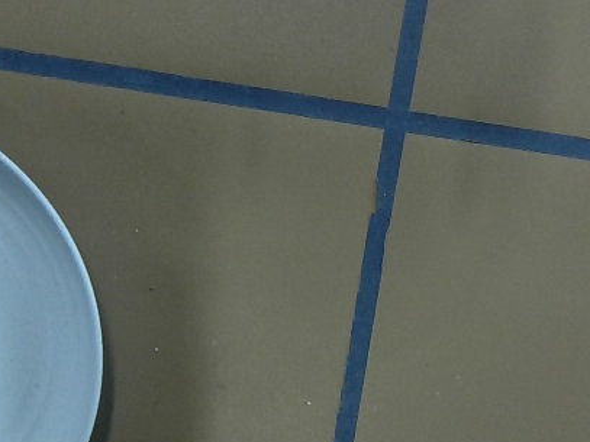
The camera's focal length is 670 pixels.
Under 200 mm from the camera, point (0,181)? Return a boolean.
False
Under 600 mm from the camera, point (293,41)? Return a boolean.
True
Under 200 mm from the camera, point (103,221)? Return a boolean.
False
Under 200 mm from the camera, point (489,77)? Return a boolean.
False
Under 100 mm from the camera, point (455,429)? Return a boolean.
False
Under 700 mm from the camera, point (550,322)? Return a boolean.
True
